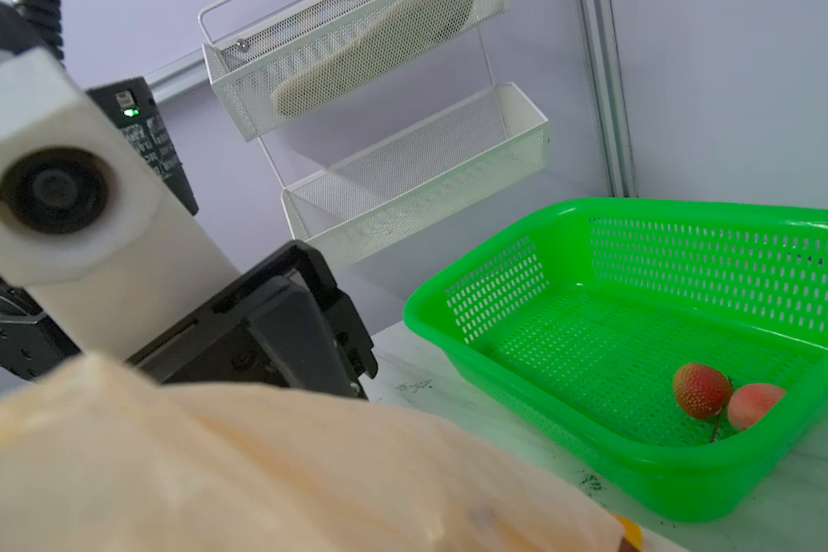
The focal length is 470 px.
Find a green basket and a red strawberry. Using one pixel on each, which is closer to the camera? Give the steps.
Green basket: at (609, 291), depth: about 54.3 cm
Red strawberry: at (701, 389), depth: about 34.9 cm
Comparison: 34.9 < 54.3
Answer: red strawberry
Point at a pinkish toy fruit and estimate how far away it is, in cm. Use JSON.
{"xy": [743, 406], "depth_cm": 31.9}
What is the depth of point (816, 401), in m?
0.239
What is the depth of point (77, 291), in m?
0.110
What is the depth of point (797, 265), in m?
0.368
